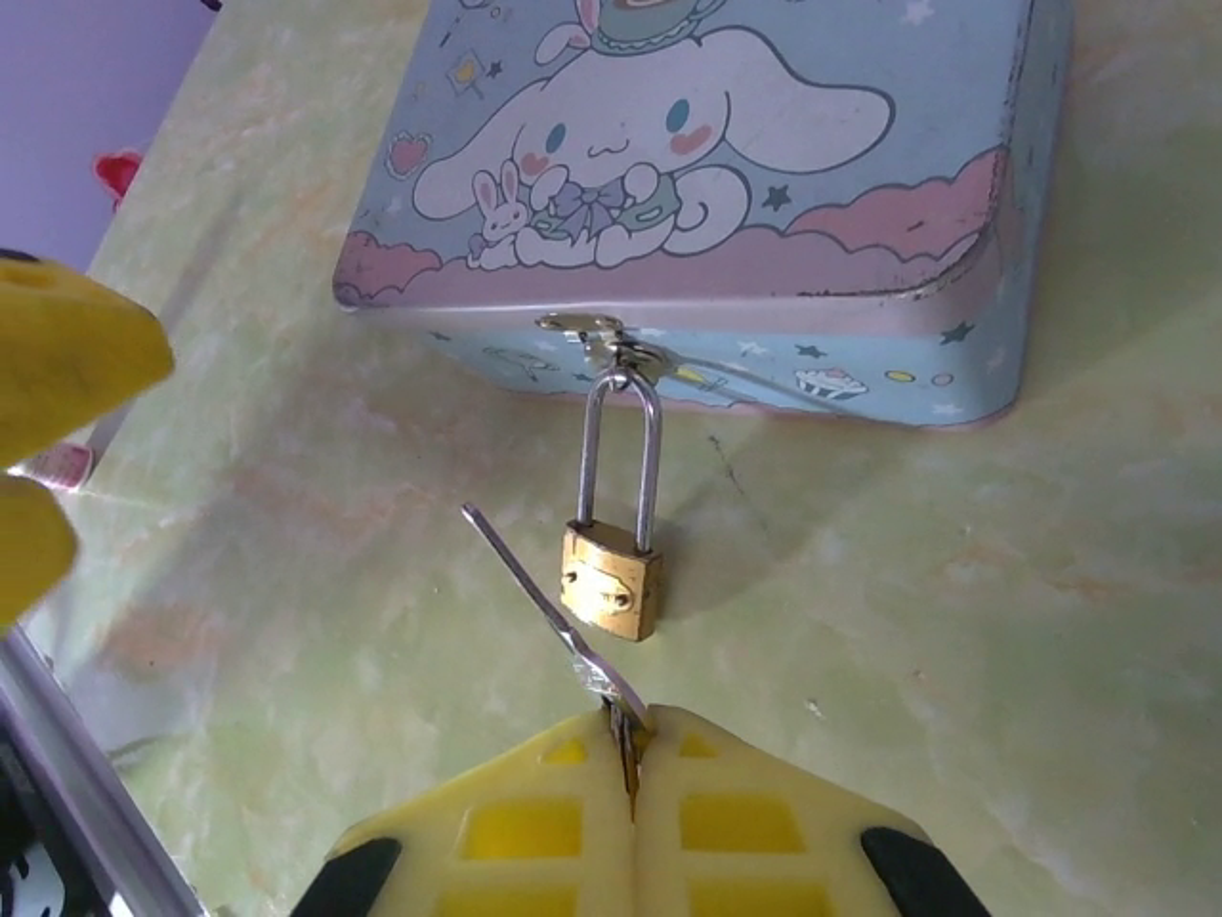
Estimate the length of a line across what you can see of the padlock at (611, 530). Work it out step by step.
Physical size ≈ 7.3 cm
Edge pixels: (611, 369), (611, 633)
Size in pixels = 633 - 369 = 264 px
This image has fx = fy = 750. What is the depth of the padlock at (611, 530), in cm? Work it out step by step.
Distance = focal length × physical size / size in pixels = 750 × 7.3 / 264 = 20.7 cm
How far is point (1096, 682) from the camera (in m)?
0.154
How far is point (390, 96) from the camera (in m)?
0.379
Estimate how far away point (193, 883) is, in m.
0.280
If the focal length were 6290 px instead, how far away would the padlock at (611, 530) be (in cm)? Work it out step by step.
Distance = focal length × physical size / size in pixels = 6290 × 7.3 / 264 = 173.9 cm
